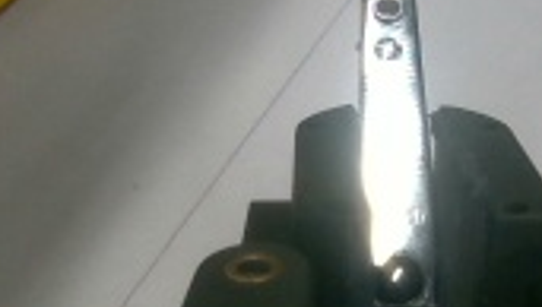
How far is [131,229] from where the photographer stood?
216mm

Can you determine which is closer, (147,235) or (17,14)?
(147,235)

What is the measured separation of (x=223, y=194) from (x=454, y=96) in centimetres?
8.9

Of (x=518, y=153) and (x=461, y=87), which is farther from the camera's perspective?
(x=461, y=87)

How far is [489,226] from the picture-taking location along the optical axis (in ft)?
0.269

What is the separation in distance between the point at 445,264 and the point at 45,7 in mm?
206

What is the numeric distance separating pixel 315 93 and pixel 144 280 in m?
0.087

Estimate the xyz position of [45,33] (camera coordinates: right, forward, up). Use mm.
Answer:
(-78, 256, 41)

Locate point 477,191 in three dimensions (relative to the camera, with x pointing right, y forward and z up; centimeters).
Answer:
(2.7, 8.8, -0.5)

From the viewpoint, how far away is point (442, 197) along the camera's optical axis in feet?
0.337

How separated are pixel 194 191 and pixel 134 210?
1.9cm

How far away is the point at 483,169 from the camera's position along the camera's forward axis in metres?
0.094

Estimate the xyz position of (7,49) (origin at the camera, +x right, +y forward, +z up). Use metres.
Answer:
(-0.089, 0.252, 0.035)

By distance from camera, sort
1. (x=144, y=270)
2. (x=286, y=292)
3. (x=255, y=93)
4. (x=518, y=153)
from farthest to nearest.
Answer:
(x=255, y=93), (x=144, y=270), (x=518, y=153), (x=286, y=292)

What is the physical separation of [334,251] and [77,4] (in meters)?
0.203

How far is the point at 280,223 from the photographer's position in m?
0.096

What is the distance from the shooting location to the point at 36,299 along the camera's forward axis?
205mm

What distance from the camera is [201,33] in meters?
0.256

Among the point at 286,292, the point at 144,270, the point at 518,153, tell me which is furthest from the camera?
the point at 144,270

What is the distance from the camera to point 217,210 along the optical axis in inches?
8.64

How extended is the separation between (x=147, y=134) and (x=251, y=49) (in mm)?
49

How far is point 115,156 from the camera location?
230mm
